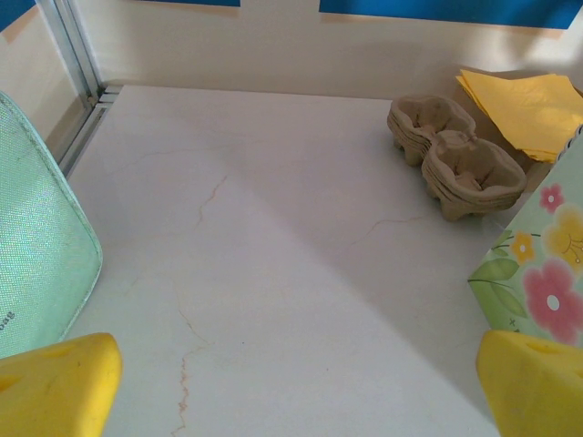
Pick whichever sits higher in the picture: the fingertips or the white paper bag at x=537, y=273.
the white paper bag at x=537, y=273
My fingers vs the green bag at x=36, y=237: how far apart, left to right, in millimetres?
left 193 mm
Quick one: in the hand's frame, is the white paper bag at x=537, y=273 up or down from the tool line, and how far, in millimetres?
down 101 mm
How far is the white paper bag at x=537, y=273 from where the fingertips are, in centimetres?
29.4 cm
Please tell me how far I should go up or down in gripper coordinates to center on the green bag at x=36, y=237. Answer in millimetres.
down 55 mm
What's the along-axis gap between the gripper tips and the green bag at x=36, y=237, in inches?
6.3 in
